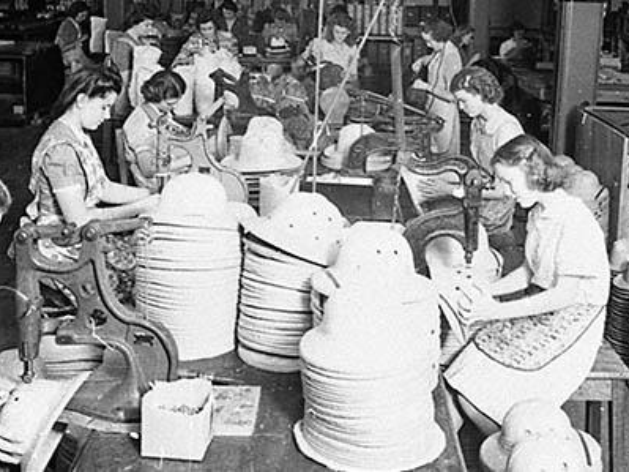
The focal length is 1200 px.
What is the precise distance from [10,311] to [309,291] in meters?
3.46

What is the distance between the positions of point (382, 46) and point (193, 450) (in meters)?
10.3

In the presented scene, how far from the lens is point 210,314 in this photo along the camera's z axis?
268 centimetres

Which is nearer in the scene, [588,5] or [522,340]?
[522,340]

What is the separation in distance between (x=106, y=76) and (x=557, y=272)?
5.41ft

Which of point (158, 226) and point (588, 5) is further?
point (588, 5)

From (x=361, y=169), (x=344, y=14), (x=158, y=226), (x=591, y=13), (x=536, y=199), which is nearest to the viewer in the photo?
(x=158, y=226)

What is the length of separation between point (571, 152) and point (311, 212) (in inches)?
206

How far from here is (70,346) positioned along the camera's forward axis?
2.68m

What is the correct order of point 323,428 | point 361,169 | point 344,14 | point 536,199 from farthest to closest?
point 344,14 > point 361,169 > point 536,199 > point 323,428

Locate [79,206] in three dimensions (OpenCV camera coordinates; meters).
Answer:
(-0.77, -0.10, 3.94)

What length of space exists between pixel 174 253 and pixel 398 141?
2238 millimetres

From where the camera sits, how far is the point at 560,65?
7.53 metres

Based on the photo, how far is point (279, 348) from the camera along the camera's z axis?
8.75 ft

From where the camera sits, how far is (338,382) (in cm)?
208

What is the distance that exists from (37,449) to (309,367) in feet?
1.75

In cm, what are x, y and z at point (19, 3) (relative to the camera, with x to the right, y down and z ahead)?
(-381, -300, 1566)

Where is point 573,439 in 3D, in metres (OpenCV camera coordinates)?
(0.57, 0.44, 2.60)

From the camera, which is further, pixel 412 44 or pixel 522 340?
pixel 412 44

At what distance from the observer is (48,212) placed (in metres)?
4.00

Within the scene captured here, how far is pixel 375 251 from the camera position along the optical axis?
7.48 ft

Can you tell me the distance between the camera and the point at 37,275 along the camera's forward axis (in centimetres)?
255

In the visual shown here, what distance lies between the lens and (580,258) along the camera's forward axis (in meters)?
3.30
